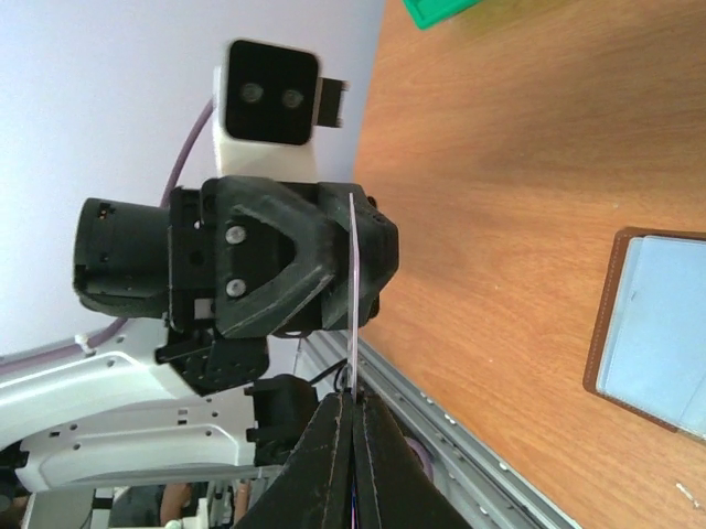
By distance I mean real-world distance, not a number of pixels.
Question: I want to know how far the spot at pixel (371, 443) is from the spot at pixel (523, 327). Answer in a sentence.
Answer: The real-world distance between the spot at pixel (371, 443) and the spot at pixel (523, 327) is approximately 294 mm.

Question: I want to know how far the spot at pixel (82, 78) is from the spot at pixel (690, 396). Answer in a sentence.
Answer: The real-world distance between the spot at pixel (82, 78) and the spot at pixel (690, 396) is approximately 725 mm.

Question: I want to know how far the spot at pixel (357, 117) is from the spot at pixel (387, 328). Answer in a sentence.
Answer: The real-world distance between the spot at pixel (357, 117) and the spot at pixel (387, 328) is approximately 392 mm.

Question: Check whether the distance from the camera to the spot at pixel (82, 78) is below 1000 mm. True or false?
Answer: True.

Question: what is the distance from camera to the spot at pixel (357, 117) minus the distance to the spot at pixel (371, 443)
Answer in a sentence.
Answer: The camera's distance to the spot at pixel (357, 117) is greater than its distance to the spot at pixel (371, 443) by 669 mm.

